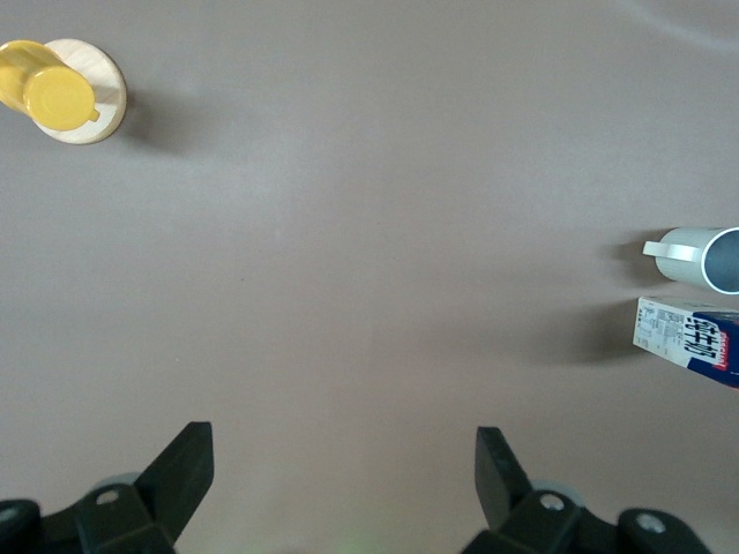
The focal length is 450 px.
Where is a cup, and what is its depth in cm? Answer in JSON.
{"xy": [699, 256], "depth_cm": 53.8}
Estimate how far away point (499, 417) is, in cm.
66.8
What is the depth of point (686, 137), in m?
0.609
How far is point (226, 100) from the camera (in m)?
0.599
